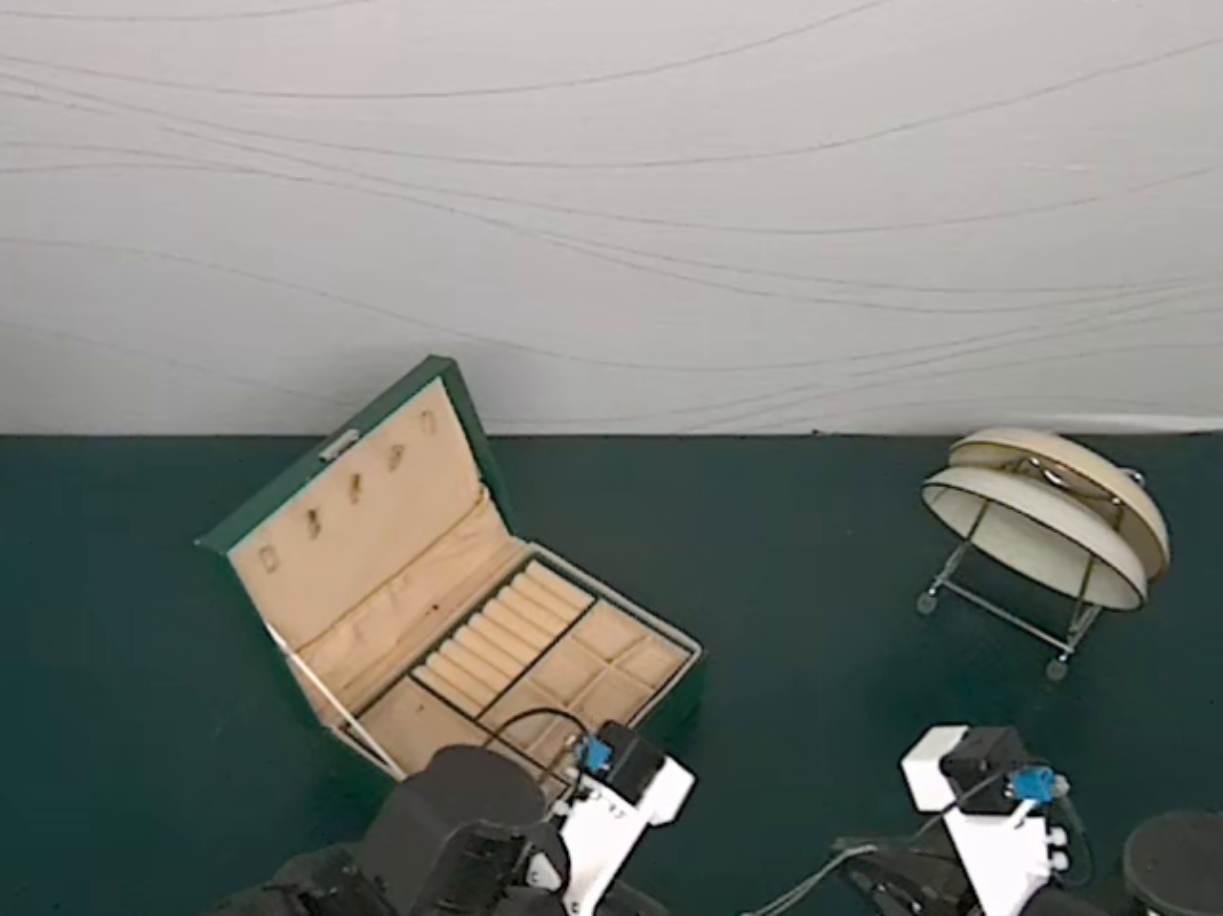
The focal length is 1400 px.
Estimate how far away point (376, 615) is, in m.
1.01
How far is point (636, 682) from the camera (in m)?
1.01
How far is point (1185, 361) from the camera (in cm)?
122.2
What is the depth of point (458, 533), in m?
1.05
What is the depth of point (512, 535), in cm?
109.2
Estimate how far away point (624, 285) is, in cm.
115.6
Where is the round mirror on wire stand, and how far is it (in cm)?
(1056, 535), 94.5 cm
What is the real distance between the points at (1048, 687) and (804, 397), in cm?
33.5
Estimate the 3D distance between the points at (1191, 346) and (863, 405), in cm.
28.3
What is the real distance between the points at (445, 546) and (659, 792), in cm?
40.0
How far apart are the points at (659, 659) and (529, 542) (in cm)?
14.0
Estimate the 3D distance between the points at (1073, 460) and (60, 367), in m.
0.82
